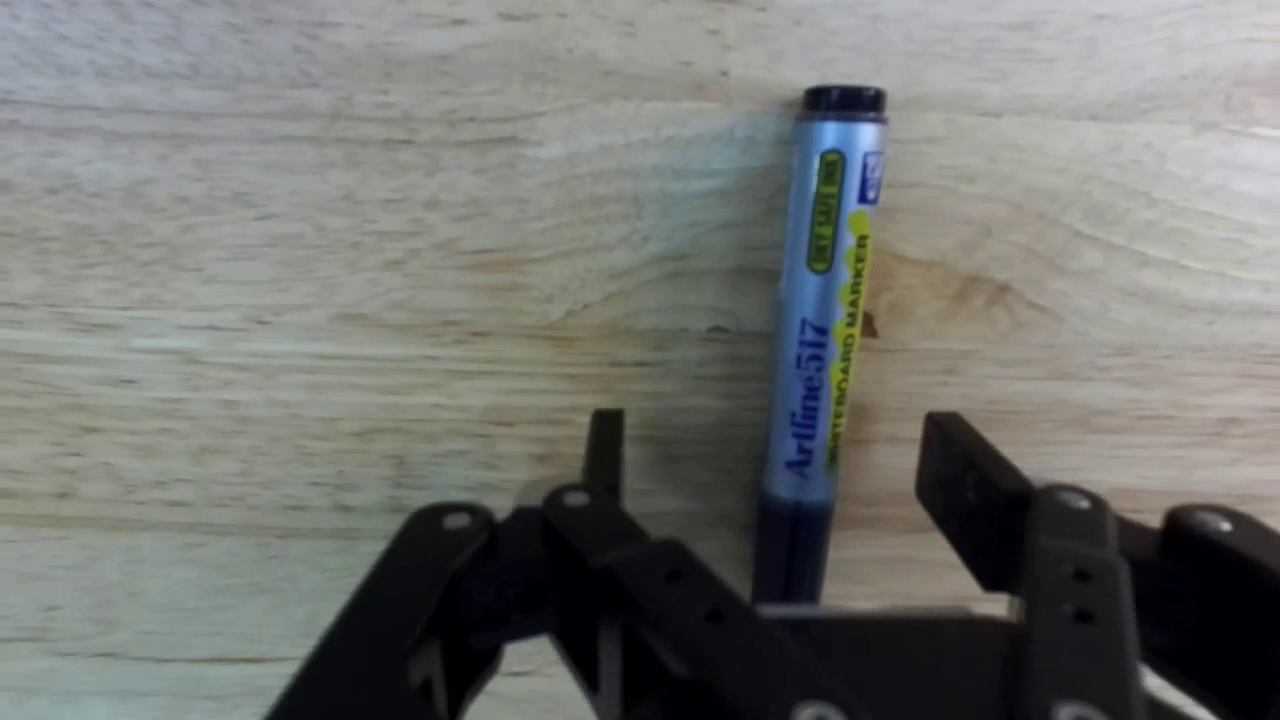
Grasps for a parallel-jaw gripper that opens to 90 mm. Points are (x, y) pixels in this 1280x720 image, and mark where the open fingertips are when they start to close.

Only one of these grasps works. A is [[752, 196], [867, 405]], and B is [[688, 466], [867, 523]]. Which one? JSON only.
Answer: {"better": "B", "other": "slips"}

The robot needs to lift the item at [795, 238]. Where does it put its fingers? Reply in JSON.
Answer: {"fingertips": [[721, 343], [893, 351]]}

